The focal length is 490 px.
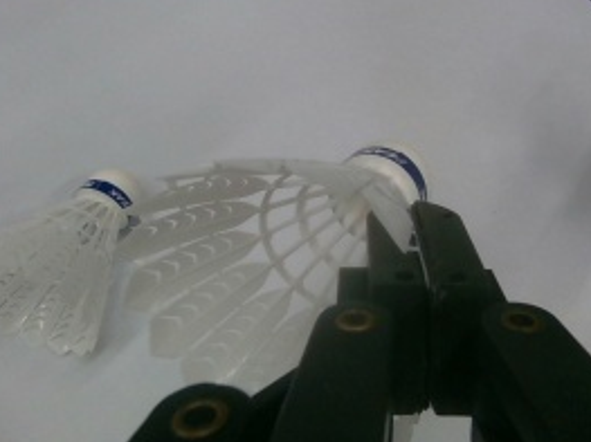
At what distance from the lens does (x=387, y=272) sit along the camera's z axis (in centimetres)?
8.6

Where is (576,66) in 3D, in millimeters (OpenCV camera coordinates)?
(237, -131, 381)

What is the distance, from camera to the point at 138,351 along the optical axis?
0.230 meters

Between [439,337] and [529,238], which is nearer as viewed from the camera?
[439,337]

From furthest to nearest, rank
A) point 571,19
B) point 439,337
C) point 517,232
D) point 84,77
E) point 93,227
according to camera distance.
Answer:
1. point 571,19
2. point 517,232
3. point 84,77
4. point 93,227
5. point 439,337

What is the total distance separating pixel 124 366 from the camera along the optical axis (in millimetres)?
227

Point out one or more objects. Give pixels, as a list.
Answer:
- blue-banded cork (394,169)

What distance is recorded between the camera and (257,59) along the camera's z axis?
305mm

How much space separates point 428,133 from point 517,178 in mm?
73

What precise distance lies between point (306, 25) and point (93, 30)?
0.128 m

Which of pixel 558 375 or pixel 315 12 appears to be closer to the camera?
pixel 558 375

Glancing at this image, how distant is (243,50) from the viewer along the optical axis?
305 millimetres

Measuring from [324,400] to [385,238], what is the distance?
5.4 centimetres

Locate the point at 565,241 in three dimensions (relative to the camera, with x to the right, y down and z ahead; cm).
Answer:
(18.5, 1.4, 31.2)

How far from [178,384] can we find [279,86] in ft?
0.584

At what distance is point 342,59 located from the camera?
32.2 centimetres

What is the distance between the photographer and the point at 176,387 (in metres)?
0.229

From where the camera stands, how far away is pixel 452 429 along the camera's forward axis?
0.818 feet
